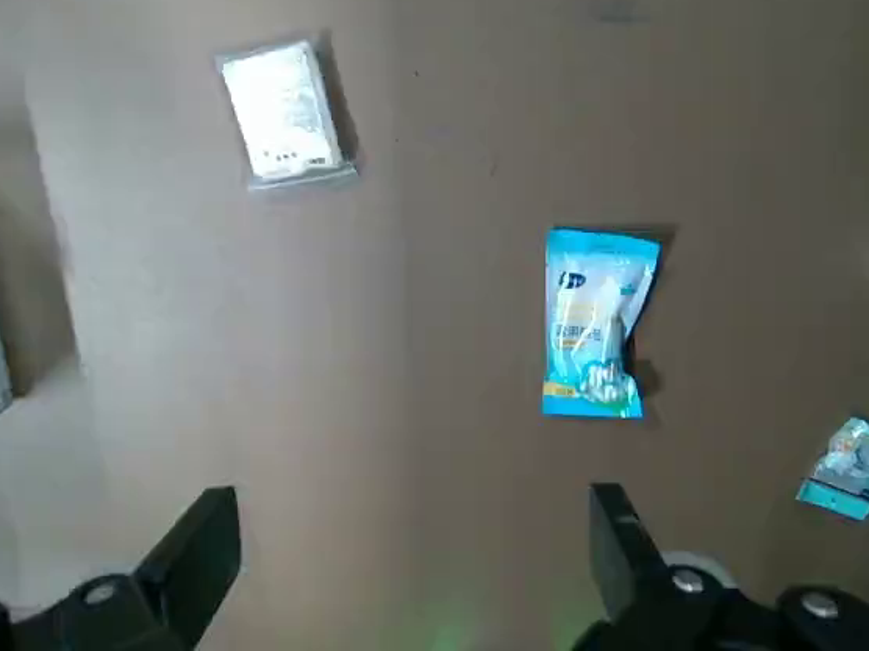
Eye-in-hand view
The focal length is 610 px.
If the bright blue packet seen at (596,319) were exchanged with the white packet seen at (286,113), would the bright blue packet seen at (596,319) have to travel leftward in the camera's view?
yes

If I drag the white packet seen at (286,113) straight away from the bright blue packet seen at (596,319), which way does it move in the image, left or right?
left

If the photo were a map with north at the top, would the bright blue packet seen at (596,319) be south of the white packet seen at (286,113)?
yes

